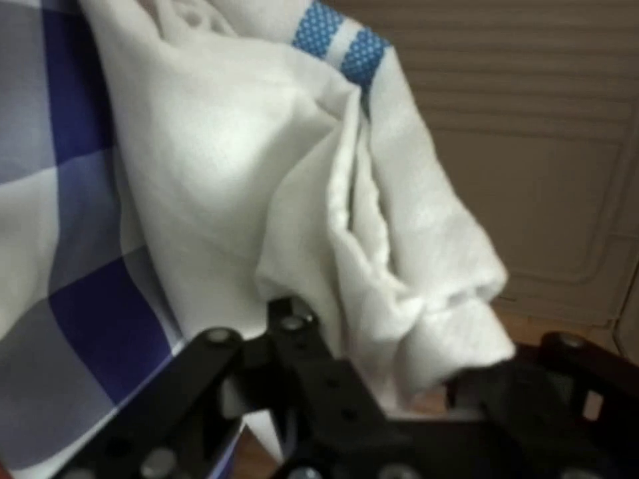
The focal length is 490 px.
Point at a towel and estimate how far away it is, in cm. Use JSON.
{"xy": [300, 205], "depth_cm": 13.8}
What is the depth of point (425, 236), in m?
0.123
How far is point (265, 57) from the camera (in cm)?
14.3
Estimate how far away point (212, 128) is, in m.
0.139
